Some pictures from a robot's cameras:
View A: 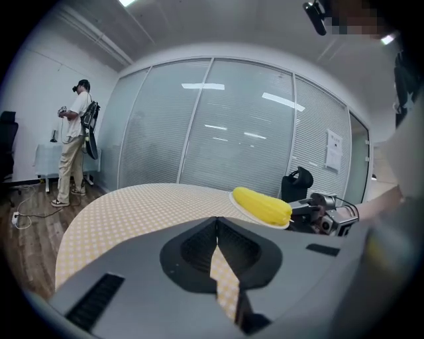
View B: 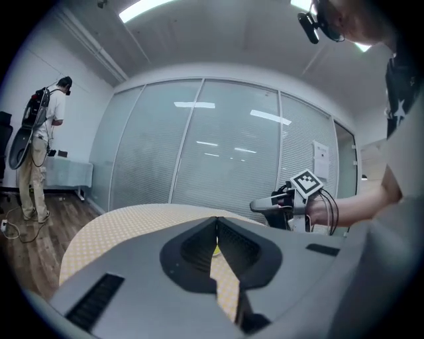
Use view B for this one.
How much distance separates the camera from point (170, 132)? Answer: 1096 millimetres.
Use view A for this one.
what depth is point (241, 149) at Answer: 935 millimetres.
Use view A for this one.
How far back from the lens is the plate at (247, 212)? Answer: 202 millimetres.
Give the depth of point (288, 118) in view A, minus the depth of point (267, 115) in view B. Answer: -185 millimetres.
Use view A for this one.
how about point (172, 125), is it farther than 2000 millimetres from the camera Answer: No.
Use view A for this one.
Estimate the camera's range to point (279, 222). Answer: 154 millimetres.
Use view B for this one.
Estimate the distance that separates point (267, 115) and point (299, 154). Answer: 590 millimetres.
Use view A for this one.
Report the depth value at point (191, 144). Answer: 1008 millimetres.
